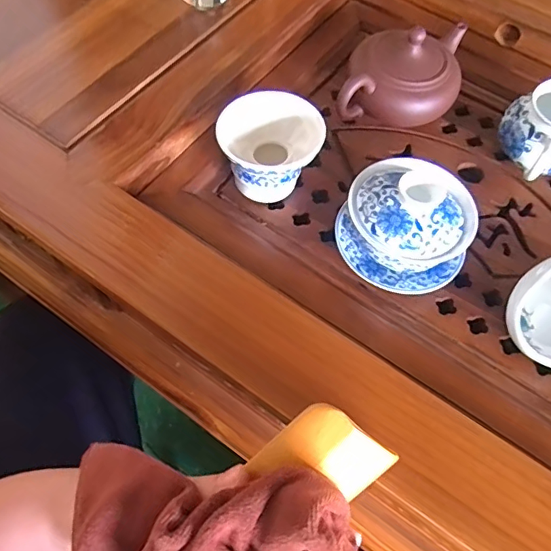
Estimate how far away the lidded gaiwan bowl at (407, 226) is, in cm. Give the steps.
Edge pixels: (334, 226), (478, 226)
Physical size ≈ 10.8 cm
Size in the image = 478 − 334 = 144 px
Focal length ≈ 490 px
Distance from the camera = focal length × physical size ÷ size in the image = 490 × 10.8 ÷ 144 = 36.8 cm
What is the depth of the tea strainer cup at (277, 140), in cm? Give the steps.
Edge pixels: (268, 90), (268, 204)
Physical size ≈ 9.5 cm
Size in the image = 204 − 90 = 114 px
Distance from the camera = focal length × physical size ÷ size in the image = 490 × 9.5 ÷ 114 = 40.8 cm
